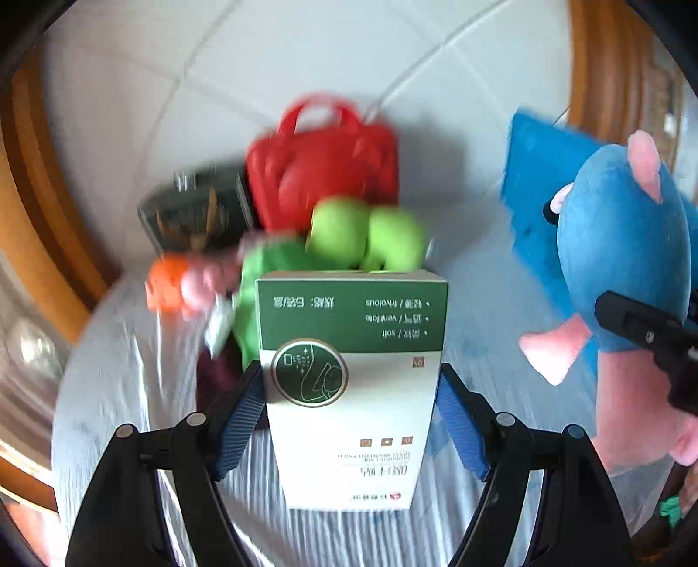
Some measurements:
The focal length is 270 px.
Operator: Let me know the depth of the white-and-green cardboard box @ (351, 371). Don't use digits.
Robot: ten centimetres
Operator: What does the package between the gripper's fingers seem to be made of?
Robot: It seems to be made of thin cardboard.
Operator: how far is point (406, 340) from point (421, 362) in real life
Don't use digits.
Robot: one centimetre
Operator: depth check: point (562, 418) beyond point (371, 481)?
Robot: yes
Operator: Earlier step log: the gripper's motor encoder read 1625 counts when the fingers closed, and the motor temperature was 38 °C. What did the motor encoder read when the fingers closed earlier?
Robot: The encoder read 1625 counts when the fingers closed.
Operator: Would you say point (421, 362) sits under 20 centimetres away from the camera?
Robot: yes
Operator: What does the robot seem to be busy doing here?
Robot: Gripping and moving a box
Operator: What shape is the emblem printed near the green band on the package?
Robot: A circle
